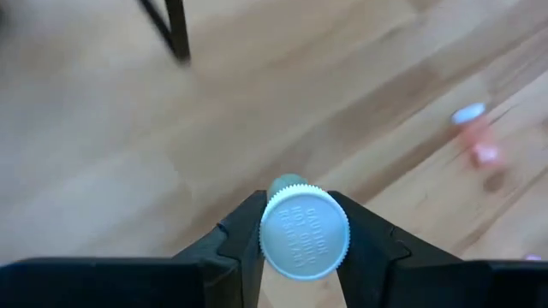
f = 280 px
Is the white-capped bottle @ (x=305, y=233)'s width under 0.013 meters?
No.
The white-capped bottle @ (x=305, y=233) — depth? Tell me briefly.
The white-capped bottle @ (x=305, y=233) is at a depth of 8.0 centimeters.
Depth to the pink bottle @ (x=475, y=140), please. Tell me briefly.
The camera sees the pink bottle @ (x=475, y=140) at a depth of 29.3 centimeters.
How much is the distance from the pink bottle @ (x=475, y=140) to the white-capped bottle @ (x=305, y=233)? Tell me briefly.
Straight-line distance, the pink bottle @ (x=475, y=140) to the white-capped bottle @ (x=305, y=233): 29.8 centimeters.
